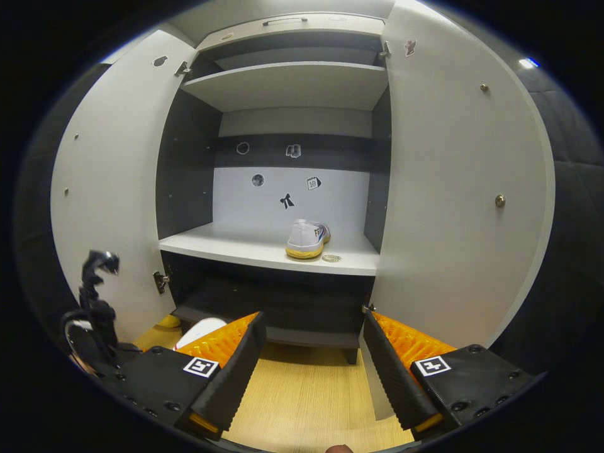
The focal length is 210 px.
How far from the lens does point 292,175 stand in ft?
1.857

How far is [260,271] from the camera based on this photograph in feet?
2.011

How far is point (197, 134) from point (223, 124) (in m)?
0.136

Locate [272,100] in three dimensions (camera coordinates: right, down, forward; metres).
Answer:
(-0.095, -0.416, 0.476)

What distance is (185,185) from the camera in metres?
0.458

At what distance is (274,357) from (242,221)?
461 mm

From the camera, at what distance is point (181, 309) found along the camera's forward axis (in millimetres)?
402

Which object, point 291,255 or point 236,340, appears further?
point 291,255

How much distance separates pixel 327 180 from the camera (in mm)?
559

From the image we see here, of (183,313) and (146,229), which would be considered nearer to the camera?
(146,229)

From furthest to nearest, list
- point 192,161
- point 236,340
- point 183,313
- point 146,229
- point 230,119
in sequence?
1. point 230,119
2. point 192,161
3. point 183,313
4. point 146,229
5. point 236,340

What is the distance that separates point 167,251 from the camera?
1.300 feet

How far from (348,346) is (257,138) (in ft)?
2.173

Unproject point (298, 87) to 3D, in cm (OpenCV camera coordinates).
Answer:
(-1.7, -39.6, 38.8)

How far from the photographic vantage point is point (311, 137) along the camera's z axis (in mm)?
535

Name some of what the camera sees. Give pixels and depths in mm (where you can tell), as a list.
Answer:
- round coin-like disc (331, 258): 374 mm
- pale wood floor (307, 402)

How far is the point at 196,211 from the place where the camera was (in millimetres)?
528

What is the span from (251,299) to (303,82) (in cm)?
64.2
